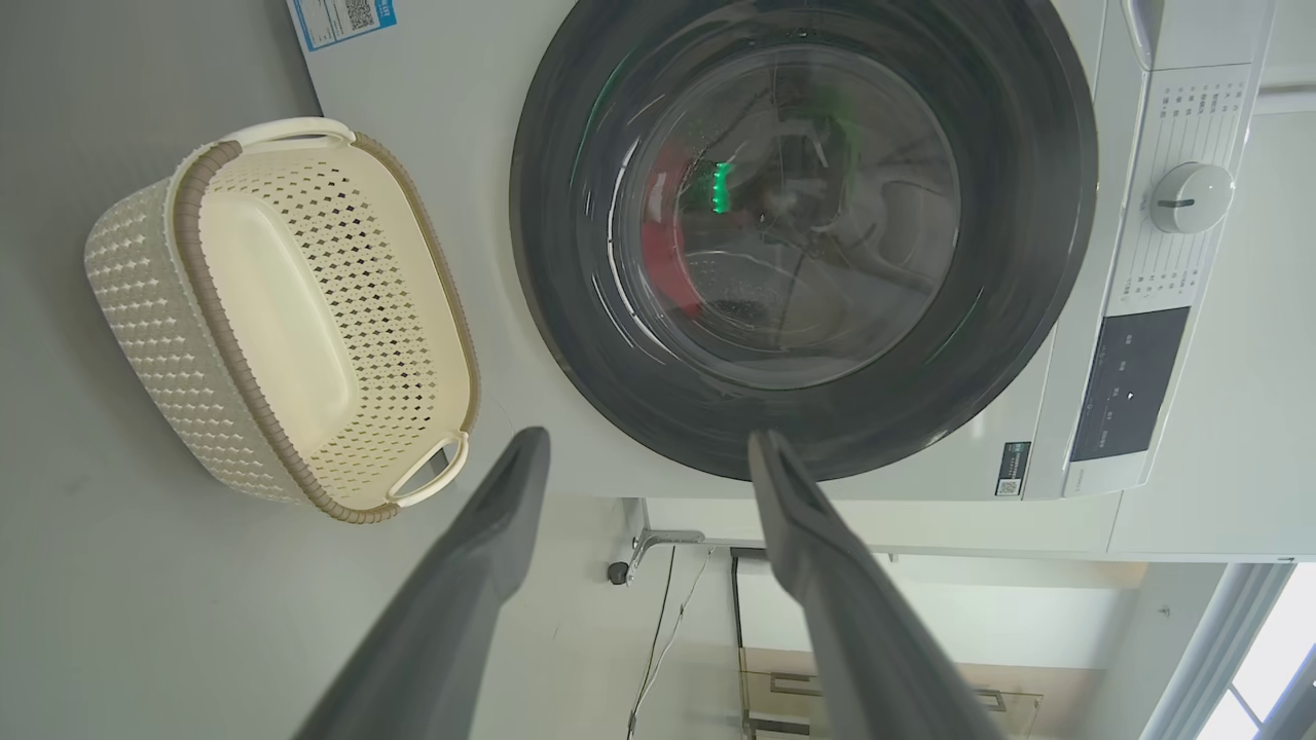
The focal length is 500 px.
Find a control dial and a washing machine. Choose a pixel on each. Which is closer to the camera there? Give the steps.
Control dial: pixel (1195, 188), depth ≈ 33.6 cm
Washing machine: pixel (829, 222), depth ≈ 46.3 cm
Comparison: 33.6 < 46.3
Answer: control dial
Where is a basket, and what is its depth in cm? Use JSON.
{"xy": [267, 273], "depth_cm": 44.0}
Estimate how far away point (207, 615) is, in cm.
40.0
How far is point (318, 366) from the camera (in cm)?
48.9
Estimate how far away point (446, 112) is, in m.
0.426
